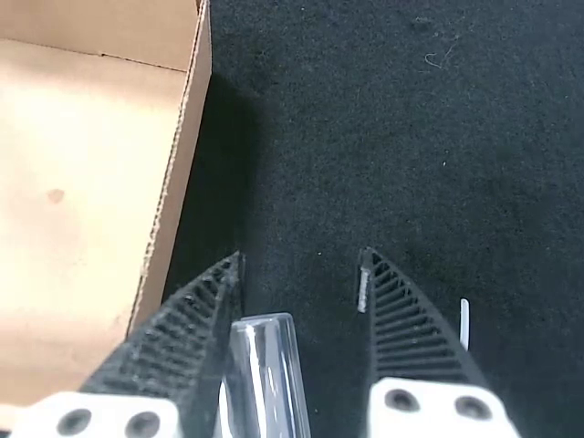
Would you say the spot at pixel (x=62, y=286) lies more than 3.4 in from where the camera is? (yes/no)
Yes.
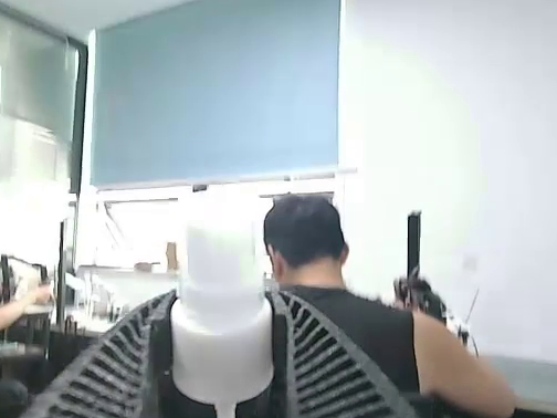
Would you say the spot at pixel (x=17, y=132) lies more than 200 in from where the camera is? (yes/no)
No.
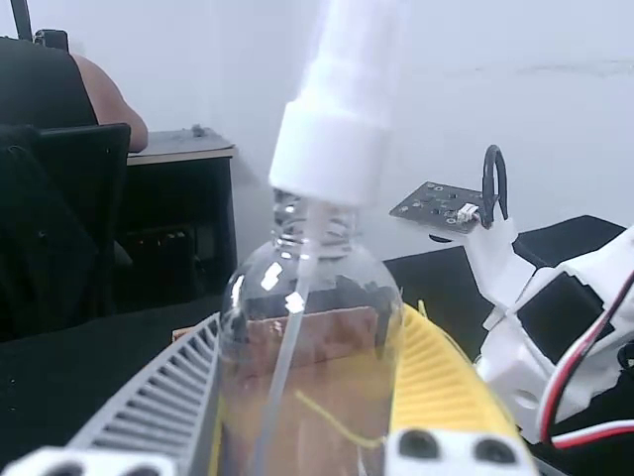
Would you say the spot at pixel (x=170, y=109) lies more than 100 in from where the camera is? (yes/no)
No.
